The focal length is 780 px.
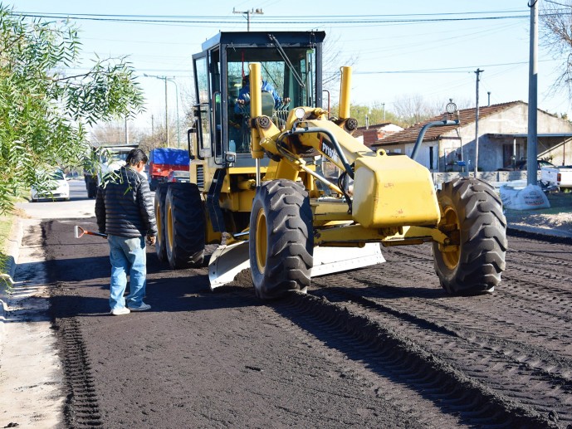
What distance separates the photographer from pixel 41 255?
15260mm

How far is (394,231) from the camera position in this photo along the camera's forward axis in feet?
28.1

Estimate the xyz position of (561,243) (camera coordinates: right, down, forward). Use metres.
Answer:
(5.07, 0.53, 14.41)

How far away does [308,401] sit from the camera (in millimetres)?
5519

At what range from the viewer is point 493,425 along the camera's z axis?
4870mm

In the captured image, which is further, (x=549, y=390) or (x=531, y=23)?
(x=531, y=23)

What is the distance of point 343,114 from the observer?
10945 millimetres

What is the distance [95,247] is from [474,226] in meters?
9.47

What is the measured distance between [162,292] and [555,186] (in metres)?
21.7

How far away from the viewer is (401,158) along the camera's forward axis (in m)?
8.39

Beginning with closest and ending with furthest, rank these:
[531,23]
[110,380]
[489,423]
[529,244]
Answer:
[489,423] → [110,380] → [529,244] → [531,23]

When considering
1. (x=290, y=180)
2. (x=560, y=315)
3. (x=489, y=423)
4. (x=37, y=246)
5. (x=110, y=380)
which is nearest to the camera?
(x=489, y=423)

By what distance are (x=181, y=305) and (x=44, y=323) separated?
157cm

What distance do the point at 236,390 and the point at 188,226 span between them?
20.3ft

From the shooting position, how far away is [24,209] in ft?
99.1

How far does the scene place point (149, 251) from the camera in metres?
15.1

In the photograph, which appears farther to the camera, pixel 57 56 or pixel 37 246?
pixel 37 246

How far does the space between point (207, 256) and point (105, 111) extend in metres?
8.02

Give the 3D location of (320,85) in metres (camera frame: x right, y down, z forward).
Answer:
(0.53, -1.94, 11.80)

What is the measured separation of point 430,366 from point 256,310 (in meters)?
3.10

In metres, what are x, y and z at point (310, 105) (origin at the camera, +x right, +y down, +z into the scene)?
(0.38, -1.65, 11.87)

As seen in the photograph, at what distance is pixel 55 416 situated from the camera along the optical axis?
565 centimetres
